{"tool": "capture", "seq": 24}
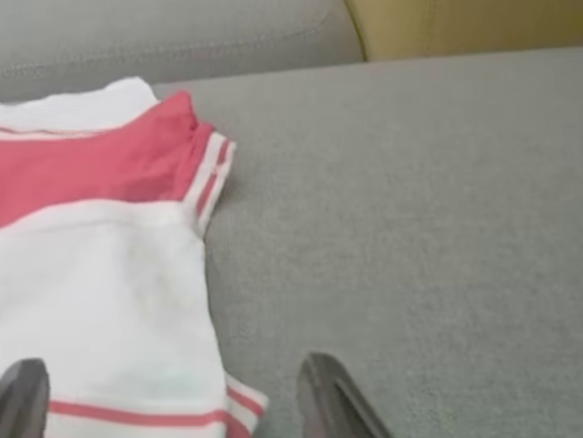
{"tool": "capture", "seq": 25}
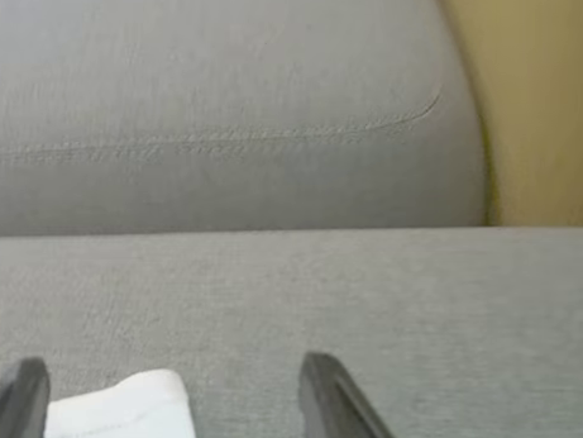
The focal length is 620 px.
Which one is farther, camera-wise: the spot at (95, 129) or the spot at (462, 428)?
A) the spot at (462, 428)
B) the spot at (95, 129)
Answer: B
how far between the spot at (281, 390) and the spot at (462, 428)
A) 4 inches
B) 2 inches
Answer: B
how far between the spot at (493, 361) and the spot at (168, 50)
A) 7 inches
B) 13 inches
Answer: B
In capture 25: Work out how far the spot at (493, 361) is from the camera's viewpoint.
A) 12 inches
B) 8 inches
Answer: B
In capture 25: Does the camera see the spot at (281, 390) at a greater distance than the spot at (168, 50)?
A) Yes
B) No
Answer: B
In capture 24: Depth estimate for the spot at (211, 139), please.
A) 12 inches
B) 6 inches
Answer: A
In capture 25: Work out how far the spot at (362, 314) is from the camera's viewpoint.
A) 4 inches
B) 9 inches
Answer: B
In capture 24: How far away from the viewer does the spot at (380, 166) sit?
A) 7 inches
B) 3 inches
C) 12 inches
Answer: C
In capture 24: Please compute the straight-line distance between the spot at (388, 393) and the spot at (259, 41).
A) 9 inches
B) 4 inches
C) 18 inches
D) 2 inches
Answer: C
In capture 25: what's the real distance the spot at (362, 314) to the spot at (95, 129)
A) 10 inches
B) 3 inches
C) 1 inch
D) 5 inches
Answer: A
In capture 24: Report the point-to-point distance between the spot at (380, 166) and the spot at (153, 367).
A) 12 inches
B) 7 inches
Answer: B
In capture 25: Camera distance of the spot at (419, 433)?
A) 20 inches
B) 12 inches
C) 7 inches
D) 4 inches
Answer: C
